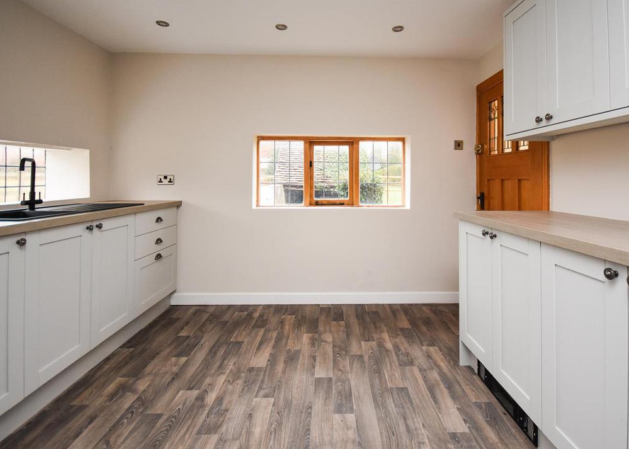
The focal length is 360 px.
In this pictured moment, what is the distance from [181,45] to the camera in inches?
125

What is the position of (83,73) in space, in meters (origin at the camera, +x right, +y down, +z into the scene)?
(-1.91, -1.24, 3.02)

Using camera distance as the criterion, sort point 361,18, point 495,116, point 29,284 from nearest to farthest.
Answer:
point 29,284 < point 361,18 < point 495,116

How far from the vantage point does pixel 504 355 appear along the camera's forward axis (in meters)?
1.70

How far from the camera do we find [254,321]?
3.03 m

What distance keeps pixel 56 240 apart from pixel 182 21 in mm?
1858

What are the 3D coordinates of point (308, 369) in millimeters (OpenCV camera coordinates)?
(-38, 880, 2181)

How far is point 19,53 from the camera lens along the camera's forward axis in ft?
7.86

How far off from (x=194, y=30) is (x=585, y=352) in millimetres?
3180

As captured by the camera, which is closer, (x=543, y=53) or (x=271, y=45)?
(x=543, y=53)

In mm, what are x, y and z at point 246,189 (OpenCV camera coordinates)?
(-650, -330, 3471)

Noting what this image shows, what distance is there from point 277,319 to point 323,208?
44.2 inches

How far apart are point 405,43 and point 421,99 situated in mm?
573

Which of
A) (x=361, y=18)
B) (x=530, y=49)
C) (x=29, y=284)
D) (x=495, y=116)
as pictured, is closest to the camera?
(x=29, y=284)

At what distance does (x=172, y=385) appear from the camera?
200cm

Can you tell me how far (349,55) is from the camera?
336cm

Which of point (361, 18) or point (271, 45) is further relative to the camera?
point (271, 45)

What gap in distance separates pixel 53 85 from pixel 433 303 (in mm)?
3638

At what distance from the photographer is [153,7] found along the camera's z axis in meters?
2.54

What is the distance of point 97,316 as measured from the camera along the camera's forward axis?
2204 millimetres

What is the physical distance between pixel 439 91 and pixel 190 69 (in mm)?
2362

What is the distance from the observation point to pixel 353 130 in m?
3.45

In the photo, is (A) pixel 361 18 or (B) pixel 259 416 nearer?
(B) pixel 259 416
